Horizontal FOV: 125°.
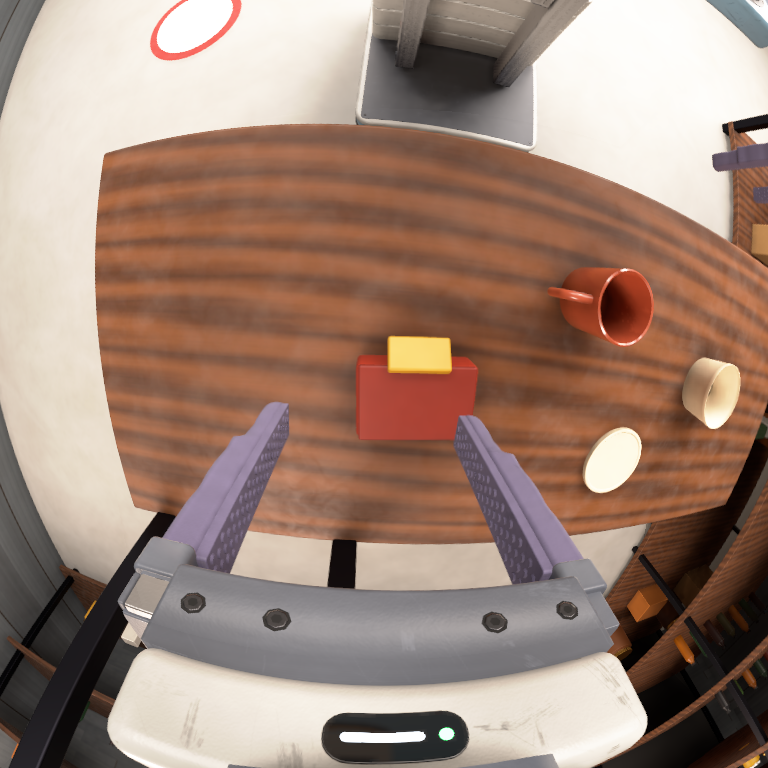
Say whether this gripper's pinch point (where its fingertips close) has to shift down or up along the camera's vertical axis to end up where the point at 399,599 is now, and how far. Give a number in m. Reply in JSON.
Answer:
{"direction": "down", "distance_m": 0.018}

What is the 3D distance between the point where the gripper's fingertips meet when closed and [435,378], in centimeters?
22.9

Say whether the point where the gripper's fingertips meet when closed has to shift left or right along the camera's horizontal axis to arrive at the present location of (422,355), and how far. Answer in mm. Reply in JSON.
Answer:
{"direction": "right", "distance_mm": 47}

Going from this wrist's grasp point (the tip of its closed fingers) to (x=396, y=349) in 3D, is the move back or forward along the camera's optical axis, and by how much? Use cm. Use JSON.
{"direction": "forward", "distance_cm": 21.1}

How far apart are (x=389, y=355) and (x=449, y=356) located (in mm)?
66

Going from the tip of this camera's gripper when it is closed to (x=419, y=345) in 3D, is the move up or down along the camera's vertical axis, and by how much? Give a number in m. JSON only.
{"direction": "up", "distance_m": 0.062}

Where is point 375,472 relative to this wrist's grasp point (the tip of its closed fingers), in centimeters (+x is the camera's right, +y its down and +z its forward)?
(-0.7, 10.5, 31.9)

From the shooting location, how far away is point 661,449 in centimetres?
50.4

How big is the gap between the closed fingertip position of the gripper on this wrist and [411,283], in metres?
0.28

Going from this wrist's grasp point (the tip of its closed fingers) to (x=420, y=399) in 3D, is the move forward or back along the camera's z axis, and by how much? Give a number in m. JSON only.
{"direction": "forward", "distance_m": 0.225}

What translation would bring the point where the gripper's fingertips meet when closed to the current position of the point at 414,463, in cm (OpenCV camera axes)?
(4.8, 9.2, 31.6)

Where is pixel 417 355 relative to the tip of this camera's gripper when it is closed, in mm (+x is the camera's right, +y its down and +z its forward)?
(41, -51, 211)

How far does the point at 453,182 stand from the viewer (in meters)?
0.36

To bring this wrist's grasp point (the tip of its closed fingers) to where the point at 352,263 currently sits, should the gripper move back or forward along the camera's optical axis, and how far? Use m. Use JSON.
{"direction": "forward", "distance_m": 0.226}

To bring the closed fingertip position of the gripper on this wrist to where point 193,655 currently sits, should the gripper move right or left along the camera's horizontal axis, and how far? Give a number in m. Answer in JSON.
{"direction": "left", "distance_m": 0.024}

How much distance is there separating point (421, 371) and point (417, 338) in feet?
0.12

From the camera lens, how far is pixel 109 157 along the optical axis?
0.32 m

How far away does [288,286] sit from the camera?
399mm

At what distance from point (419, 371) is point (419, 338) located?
37 mm

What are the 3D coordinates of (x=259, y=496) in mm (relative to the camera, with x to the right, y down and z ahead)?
(-44, 40, 115)
